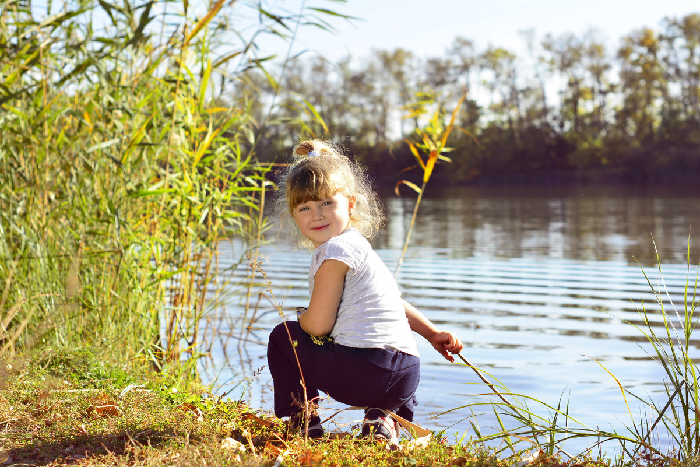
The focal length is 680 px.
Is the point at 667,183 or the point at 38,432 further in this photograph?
the point at 667,183

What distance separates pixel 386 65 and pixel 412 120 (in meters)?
11.2

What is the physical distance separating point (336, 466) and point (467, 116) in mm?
47304

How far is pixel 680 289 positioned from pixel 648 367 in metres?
3.03

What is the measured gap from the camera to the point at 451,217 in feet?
59.8

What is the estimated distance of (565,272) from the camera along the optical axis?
28.3 feet

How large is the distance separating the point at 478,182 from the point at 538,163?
3.99 m

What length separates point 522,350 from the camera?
485 centimetres

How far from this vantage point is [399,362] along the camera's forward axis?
2154 mm

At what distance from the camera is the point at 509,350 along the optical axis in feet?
15.9

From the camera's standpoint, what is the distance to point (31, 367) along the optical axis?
2729 mm

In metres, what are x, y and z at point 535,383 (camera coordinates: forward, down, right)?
(4.05, 0.90, 1.11)

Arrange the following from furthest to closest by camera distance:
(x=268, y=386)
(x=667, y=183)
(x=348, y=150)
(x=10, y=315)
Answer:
(x=667, y=183), (x=268, y=386), (x=348, y=150), (x=10, y=315)

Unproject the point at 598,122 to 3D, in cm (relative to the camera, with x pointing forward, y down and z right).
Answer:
(4322, -708, 1588)

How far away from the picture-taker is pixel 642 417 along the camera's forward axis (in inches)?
141

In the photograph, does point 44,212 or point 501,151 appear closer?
point 44,212

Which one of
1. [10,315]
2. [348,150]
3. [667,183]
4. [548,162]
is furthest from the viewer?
[548,162]

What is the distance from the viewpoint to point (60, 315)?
307 centimetres

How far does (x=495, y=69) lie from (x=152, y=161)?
153 feet

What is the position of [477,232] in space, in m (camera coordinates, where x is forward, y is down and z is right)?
(14.09, -0.02, 2.66)

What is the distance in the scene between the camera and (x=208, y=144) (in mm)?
3438

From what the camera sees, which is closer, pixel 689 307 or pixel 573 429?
pixel 573 429

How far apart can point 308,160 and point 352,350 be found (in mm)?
663
